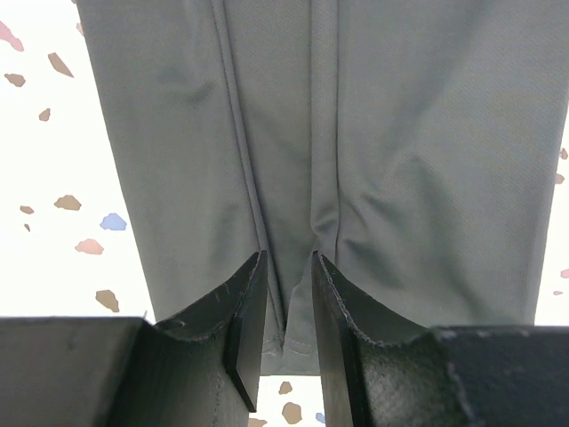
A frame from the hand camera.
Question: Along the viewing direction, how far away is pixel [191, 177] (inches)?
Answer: Approximately 8.0 in.

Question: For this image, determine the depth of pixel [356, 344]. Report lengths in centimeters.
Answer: Approximately 5.1 cm.

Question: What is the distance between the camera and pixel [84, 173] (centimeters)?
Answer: Approximately 21.1 cm.

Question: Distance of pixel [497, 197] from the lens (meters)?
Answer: Approximately 0.168 m.

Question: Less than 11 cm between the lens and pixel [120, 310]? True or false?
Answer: False.

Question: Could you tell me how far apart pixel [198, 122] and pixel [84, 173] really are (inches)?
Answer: Approximately 3.2 in.

